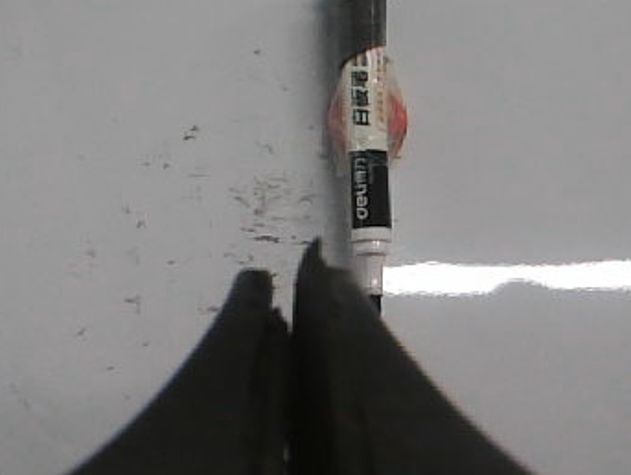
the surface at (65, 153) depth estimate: 34.4 cm
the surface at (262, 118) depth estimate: 34.6 cm
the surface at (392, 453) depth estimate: 7.8 cm
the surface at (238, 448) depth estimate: 7.8 cm
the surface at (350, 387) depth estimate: 9.2 cm
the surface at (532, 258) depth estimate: 34.2 cm
